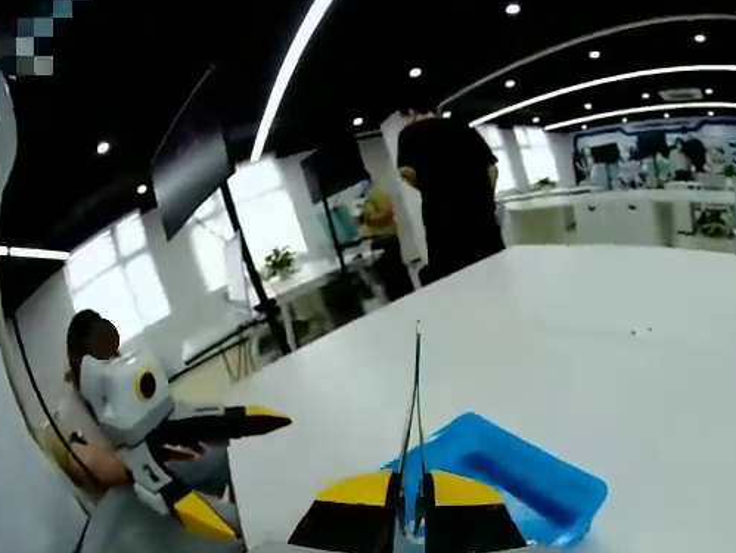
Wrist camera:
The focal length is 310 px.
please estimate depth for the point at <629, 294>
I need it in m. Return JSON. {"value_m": 0.46}
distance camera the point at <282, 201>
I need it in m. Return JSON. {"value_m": 4.20}
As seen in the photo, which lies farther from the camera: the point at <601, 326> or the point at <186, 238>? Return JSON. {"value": "point at <186, 238>"}
